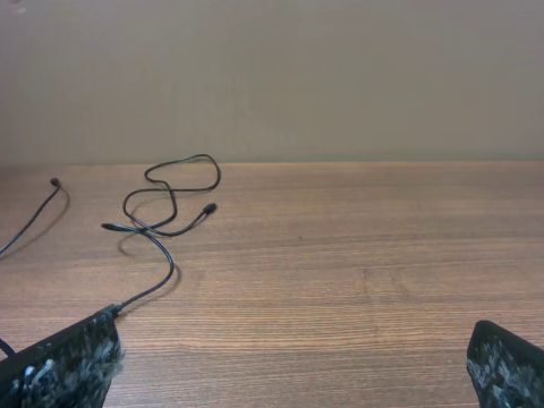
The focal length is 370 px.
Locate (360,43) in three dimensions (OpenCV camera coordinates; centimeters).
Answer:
(13.5, -24.4, 54.9)

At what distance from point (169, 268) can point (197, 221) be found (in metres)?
0.09

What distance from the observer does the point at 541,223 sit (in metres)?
0.44

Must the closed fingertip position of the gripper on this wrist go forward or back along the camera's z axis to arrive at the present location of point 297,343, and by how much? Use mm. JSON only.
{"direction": "forward", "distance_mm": 208}

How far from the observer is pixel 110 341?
9.5 centimetres

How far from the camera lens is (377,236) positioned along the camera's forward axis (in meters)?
0.43

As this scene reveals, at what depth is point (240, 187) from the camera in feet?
1.83

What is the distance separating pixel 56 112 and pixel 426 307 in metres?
0.63

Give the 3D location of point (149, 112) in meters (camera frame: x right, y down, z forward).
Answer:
(-0.201, -0.150, 0.618)

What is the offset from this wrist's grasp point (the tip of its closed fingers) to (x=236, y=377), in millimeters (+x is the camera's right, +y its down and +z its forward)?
(-33, 98, 185)

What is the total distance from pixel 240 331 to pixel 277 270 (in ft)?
0.28

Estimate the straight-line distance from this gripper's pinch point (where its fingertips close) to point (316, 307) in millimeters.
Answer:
253

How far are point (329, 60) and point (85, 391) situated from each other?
0.56 metres

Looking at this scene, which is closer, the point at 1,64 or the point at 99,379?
the point at 99,379

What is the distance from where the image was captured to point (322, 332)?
0.31 meters

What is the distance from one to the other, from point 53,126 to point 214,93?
27.8 cm

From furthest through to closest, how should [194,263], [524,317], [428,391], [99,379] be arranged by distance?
1. [194,263]
2. [524,317]
3. [428,391]
4. [99,379]

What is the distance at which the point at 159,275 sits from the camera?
15.29 inches

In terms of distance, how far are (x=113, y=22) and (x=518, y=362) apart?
632 mm

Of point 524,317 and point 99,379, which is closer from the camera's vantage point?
point 99,379

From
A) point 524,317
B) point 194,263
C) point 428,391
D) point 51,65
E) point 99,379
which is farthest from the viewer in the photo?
point 51,65

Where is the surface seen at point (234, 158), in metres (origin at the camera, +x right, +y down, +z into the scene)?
(-0.065, -0.080, 0.651)

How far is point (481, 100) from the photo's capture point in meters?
0.58

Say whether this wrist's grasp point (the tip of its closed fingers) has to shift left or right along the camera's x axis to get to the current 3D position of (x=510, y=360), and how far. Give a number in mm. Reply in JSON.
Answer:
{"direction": "right", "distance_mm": 45}

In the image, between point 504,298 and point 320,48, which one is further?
point 320,48

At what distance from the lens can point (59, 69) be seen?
590mm

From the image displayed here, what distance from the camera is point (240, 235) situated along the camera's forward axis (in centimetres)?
44.9
